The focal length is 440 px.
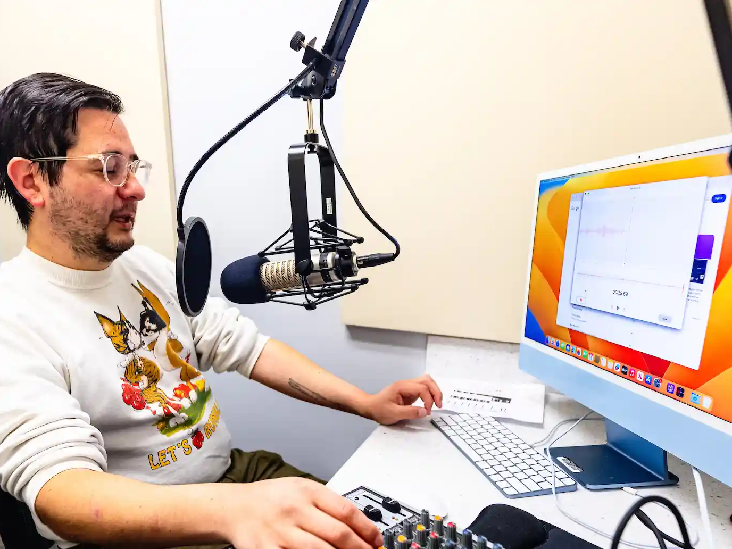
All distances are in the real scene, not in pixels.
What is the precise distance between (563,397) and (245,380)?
37.3 inches

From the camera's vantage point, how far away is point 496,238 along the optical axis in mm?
1062

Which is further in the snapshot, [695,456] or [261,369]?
[261,369]

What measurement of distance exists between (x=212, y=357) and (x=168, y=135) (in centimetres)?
75

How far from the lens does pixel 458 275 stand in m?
1.11

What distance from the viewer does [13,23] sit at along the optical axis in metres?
1.45

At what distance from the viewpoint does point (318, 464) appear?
1383 millimetres

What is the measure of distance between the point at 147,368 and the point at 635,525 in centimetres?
85

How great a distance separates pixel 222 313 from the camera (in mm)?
1091

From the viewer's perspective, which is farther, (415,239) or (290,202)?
(415,239)

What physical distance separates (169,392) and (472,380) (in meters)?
0.68

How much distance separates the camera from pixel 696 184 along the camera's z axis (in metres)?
0.57

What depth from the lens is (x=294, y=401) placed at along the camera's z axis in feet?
4.50

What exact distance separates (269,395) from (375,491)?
2.70ft

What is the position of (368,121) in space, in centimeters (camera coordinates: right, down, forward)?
(1, -40, 114)

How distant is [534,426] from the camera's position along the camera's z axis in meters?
0.89

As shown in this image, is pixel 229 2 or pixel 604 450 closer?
pixel 604 450

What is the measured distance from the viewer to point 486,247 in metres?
1.07

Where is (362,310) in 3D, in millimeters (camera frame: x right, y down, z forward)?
(-9, 101, 1218)

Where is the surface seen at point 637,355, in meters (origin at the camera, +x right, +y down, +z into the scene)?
(0.40, 0.12, 0.65)

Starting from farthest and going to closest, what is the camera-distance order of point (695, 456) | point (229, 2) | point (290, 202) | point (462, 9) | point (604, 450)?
point (229, 2), point (462, 9), point (604, 450), point (695, 456), point (290, 202)

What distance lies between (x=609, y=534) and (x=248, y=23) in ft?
4.57

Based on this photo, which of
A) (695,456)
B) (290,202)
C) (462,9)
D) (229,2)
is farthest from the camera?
(229,2)
